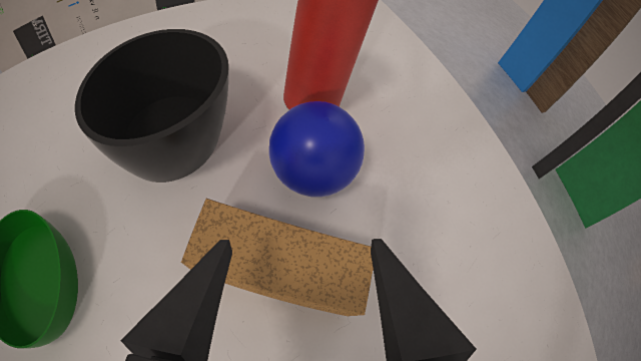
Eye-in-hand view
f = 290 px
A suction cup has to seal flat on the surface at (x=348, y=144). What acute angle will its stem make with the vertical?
36°

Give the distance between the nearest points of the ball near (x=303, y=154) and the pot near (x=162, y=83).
3.7 cm

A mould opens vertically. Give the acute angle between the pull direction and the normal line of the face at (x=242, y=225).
0°

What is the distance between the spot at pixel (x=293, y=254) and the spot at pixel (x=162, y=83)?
18.9 cm

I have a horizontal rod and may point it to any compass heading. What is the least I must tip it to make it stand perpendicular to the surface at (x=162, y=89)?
15°

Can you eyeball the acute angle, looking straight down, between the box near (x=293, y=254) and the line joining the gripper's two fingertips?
14°

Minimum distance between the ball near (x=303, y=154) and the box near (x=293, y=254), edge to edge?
2.6 cm

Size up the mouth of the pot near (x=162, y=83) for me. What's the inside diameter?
10.5 cm

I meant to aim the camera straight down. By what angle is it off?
30°

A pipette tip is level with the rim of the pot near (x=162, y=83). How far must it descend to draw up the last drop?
6.5 cm

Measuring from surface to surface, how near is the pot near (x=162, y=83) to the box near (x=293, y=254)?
3.3 cm

